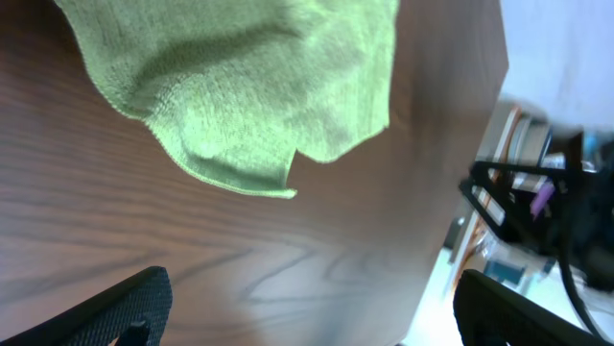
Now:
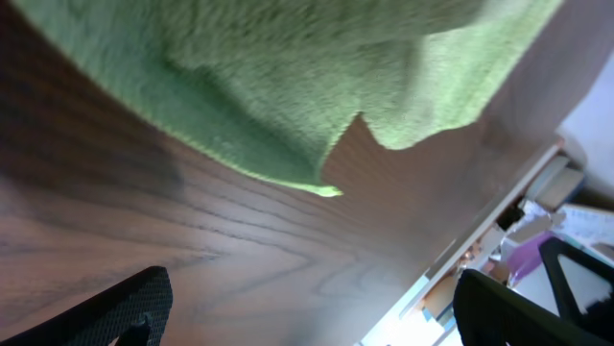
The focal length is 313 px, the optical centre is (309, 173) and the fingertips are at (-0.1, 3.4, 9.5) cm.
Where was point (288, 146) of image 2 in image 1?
[259, 179]
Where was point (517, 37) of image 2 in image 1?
[379, 74]
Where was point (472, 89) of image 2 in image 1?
[369, 110]
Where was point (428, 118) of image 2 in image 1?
[345, 136]
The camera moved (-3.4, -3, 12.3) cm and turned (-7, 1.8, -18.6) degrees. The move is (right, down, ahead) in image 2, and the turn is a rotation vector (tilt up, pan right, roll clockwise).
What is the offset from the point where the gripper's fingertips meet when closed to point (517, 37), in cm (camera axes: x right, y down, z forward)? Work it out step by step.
Same point in image 1: (379, 74)
Lens distortion: small
Without the rotation = (379, 74) rotated by (7, -1.8, 18.6) degrees = (407, 59)
Parallax in x = 407 - 517 = -110 px
Pixels from centre = 407 - 309 = 98 px
Depth = (focal length · move right - pixels from centre · move ahead) / parallax = (313 · (-3.4) - 98 · 12.3) / (-110) = (-1064.2 - 1205.4) / (-110) = -2269.6 / (-110) = 20.6 cm
Right of the camera ≈ 13.9 cm
Down from the camera ≈ -9.0 cm
Offset = (right, down, depth) - fingertips = (13.9, -9.0, 20.6) - (-0.1, 3.4, 9.5) = (14.0, -12.4, 11.1) cm
If I closed now, would that point be between the fingertips? no
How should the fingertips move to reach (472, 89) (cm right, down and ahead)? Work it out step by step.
Same point in image 1: (369, 110)
Lens distortion: small
Without the rotation = (369, 110) rotated by (7, -1.8, 18.6) degrees = (384, 92)
Parallax in x = 384 - 472 = -88 px
Pixels from centre = 384 - 309 = 75 px
Depth = (focal length · move right - pixels from centre · move ahead) / parallax = (313 · (-3.4) - 75 · 12.3) / (-88) = (-1064.2 - 922.5) / (-88) = -1986.7 / (-88) = 22.6 cm
Right of the camera = (x - centre x) · depth / focal length = (472 - 309) · 22.6 / 313 = 11.8 cm
Down from the camera = (y - centre y) · depth / focal length = (89 - 173) · 22.6 / 313 = -6.1 cm
Offset = (right, down, depth) - fingertips = (11.8, -6.1, 22.6) - (-0.1, 3.4, 9.5) = (11.9, -9.5, 13.1) cm
If I closed now, would that point be between the fingertips? no
